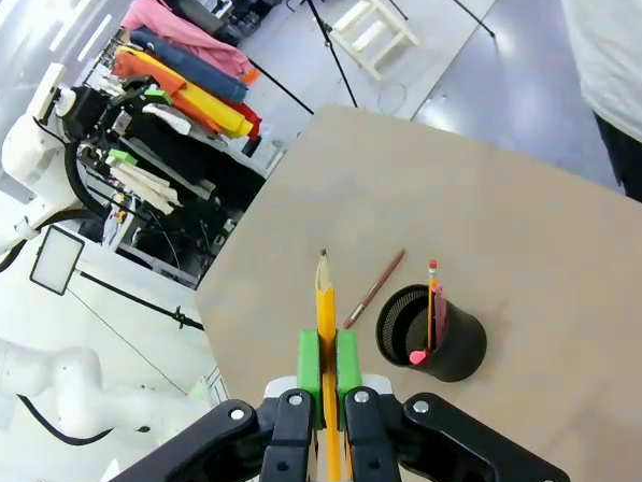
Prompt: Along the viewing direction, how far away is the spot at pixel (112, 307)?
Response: 1.223m

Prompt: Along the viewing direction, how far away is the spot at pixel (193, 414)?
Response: 0.875m

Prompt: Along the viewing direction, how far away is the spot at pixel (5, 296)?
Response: 1.093m

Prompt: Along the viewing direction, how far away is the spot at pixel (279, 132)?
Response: 3.400m

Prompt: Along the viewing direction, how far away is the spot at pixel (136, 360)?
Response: 1.289m

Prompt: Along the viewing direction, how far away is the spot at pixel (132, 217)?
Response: 2.746m

